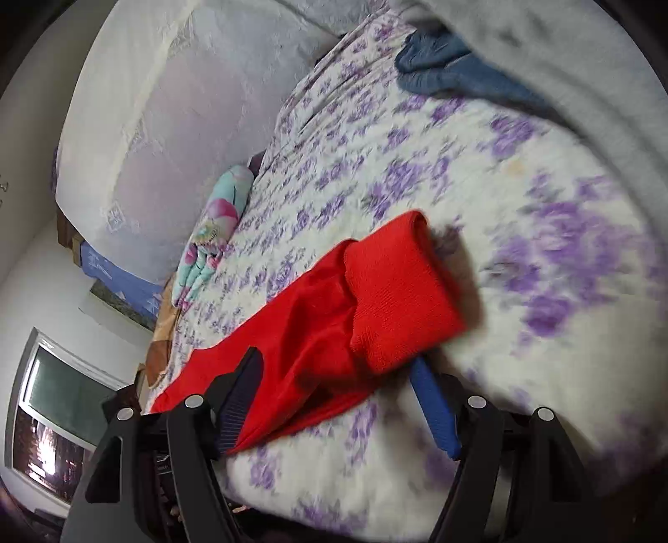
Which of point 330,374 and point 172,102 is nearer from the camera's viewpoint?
point 330,374

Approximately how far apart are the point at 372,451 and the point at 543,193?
152 millimetres

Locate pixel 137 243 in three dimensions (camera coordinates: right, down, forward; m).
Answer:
(-1.020, -0.211, 1.022)

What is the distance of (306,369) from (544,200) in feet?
0.48

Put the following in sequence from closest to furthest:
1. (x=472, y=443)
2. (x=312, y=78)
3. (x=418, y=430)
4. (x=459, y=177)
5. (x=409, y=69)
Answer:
(x=472, y=443) → (x=418, y=430) → (x=459, y=177) → (x=409, y=69) → (x=312, y=78)

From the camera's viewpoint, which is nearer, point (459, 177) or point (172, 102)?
point (459, 177)

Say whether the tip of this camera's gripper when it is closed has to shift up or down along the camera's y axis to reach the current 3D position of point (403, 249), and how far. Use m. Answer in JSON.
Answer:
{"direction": "up", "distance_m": 0.052}

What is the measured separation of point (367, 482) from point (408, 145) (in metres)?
0.26

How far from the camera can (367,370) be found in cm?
11.3

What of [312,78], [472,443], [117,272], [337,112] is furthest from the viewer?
[117,272]

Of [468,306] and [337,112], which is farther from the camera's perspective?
[337,112]

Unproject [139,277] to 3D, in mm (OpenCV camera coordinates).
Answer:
(-1128, -43, 1163)

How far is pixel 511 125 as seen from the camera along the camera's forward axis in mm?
115

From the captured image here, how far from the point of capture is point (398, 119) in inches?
10.11

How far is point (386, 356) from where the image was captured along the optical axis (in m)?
0.10

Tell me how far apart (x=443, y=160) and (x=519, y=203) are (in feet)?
0.27

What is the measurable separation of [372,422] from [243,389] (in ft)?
0.21

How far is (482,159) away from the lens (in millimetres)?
129

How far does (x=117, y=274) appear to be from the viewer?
50.22 inches

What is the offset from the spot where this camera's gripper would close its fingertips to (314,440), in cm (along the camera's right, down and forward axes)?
(-1.4, 5.8, 0.6)

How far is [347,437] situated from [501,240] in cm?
12.7

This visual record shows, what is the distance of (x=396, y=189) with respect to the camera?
7.65 inches

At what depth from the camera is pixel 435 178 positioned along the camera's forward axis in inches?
6.36

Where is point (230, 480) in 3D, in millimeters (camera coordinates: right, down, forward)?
(-103, 193, 182)

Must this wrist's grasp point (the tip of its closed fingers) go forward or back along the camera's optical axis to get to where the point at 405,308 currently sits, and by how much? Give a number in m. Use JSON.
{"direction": "back", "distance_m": 0.026}

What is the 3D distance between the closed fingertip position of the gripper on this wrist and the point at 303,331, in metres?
0.03

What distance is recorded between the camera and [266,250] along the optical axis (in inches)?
15.89
